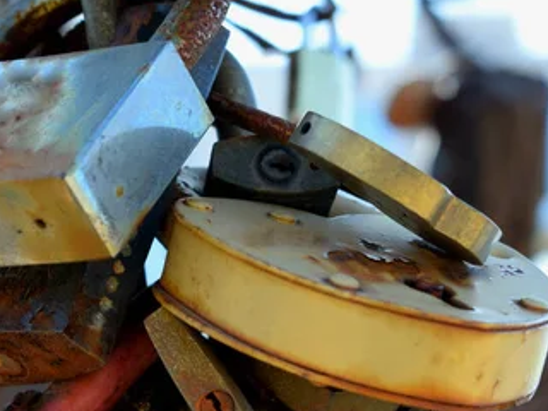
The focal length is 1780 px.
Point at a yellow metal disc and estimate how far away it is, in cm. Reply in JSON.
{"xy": [362, 305], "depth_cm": 24.2}
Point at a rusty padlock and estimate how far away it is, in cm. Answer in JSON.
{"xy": [2, 161], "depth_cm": 23.5}
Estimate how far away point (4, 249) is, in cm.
24.1
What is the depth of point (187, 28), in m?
0.272
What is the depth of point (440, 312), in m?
0.243
